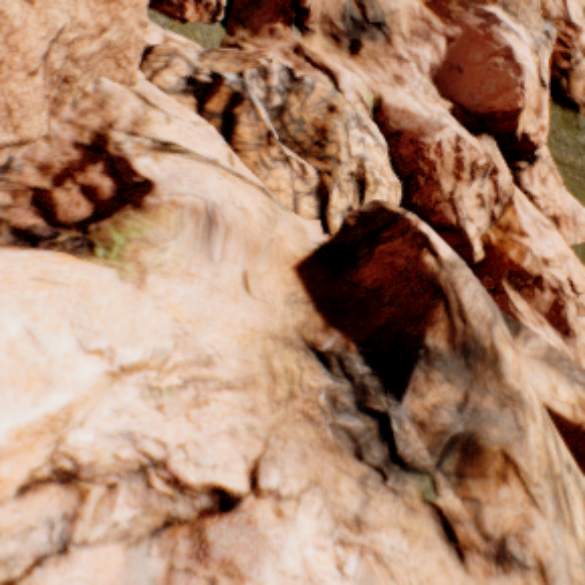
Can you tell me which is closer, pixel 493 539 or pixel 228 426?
pixel 228 426

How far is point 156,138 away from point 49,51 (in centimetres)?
153

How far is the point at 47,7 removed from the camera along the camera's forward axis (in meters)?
7.53

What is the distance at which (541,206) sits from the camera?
592 inches

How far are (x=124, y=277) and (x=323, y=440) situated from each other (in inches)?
107

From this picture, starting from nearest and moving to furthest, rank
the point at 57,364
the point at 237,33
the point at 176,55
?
1. the point at 57,364
2. the point at 176,55
3. the point at 237,33

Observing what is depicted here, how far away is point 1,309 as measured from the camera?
5.89 m

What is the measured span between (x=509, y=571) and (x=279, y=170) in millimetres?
5946

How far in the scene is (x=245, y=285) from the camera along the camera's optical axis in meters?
8.66

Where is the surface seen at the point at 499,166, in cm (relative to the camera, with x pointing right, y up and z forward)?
(438, 265, 1300)

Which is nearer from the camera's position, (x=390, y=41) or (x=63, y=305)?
(x=63, y=305)

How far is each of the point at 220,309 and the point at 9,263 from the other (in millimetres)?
2320

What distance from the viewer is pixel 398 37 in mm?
12709

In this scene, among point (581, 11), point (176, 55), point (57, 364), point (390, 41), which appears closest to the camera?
point (57, 364)

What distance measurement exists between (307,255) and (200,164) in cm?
225

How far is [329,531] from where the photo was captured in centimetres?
675

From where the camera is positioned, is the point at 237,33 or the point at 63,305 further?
the point at 237,33

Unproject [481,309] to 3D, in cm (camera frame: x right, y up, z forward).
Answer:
(272, -23, 917)

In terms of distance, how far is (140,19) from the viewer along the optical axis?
28.0 ft

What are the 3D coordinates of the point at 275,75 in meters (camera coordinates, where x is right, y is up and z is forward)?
(-0.29, 3.64, 10.58)

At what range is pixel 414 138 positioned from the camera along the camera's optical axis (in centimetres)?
1175

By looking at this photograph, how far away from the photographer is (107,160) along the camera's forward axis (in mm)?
7941

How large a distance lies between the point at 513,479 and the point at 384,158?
600 centimetres
